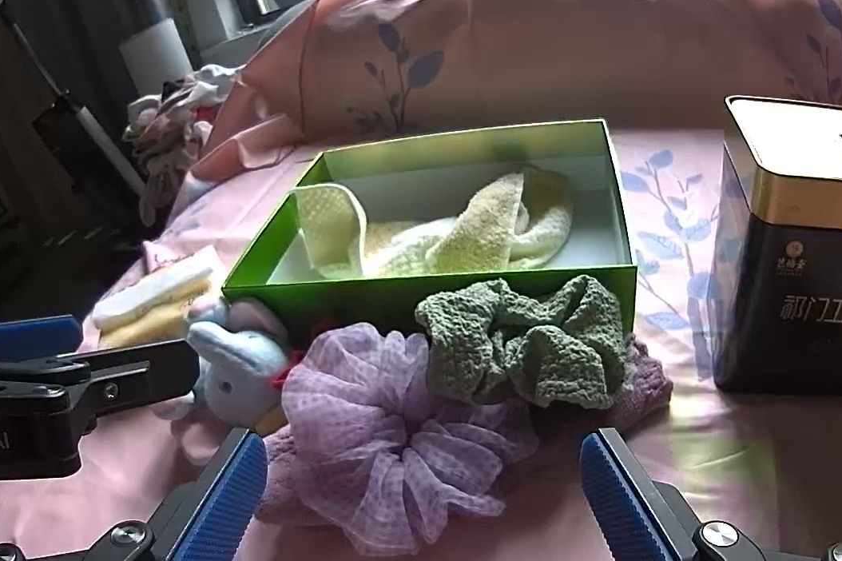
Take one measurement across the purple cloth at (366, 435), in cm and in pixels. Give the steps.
Actual span ~ 10.3 cm
Edge pixels: (283, 407), (494, 479)
Span in pixels = sqrt((494 - 283)**2 + (479 - 407)**2) = 223 px
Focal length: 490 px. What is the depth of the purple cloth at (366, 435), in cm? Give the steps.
Depth = focal length * actual span / span in pixels = 490 * 10.3 / 223 = 22.6 cm
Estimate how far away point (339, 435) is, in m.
0.219
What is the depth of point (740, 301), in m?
0.216
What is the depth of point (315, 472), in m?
0.220
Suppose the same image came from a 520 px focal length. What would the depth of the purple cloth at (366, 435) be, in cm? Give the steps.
Depth = focal length * actual span / span in pixels = 520 * 10.3 / 223 = 24.0 cm
